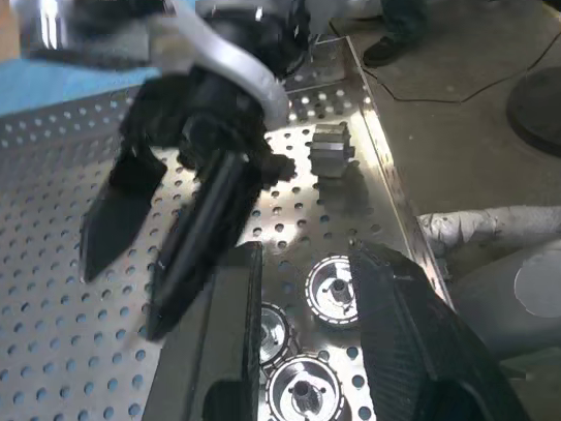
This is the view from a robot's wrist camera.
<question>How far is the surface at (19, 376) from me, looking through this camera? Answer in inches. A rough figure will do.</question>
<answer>10 inches or so.</answer>
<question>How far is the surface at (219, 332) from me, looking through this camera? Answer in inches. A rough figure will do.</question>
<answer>3 inches or so.</answer>
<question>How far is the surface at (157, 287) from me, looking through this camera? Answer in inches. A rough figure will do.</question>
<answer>7 inches or so.</answer>
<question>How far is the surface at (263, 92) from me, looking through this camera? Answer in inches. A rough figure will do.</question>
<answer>7 inches or so.</answer>
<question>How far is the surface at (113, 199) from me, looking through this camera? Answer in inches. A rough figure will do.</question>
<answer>8 inches or so.</answer>
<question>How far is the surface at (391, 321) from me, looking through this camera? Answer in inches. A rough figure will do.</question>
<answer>3 inches or so.</answer>
